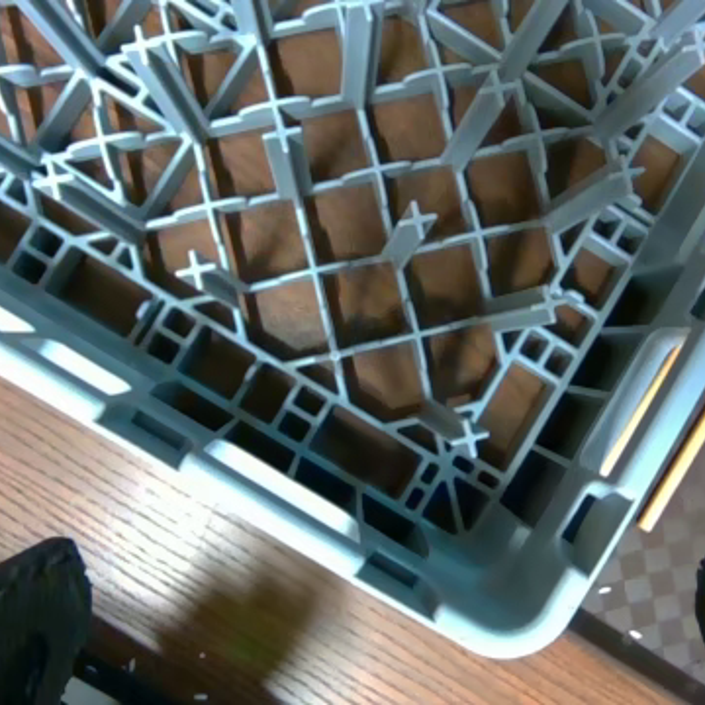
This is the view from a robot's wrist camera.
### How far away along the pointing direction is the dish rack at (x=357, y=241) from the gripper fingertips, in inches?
8.7 inches

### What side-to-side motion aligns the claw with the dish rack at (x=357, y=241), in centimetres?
1.3 centimetres left

